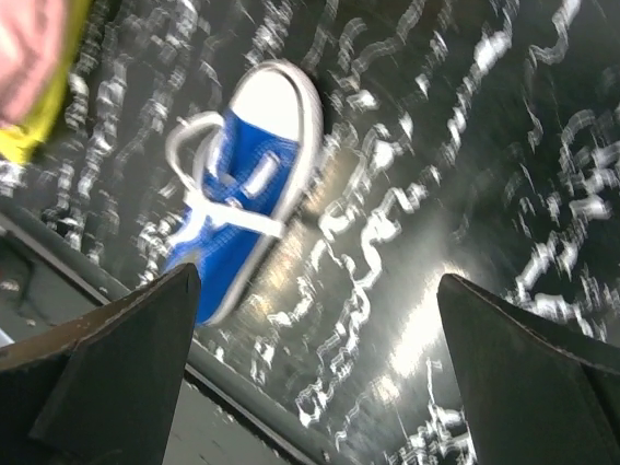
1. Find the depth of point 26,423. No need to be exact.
65 millimetres
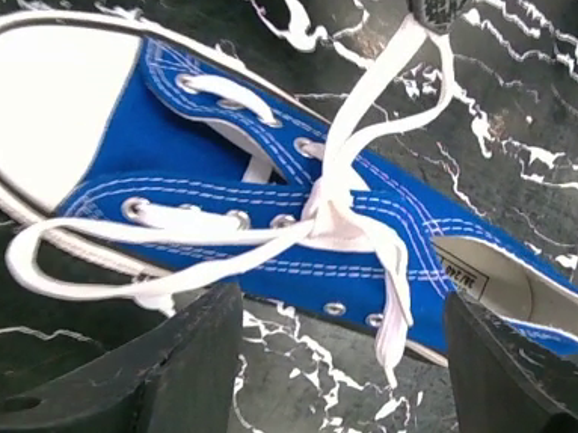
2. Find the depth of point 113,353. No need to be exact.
102 millimetres
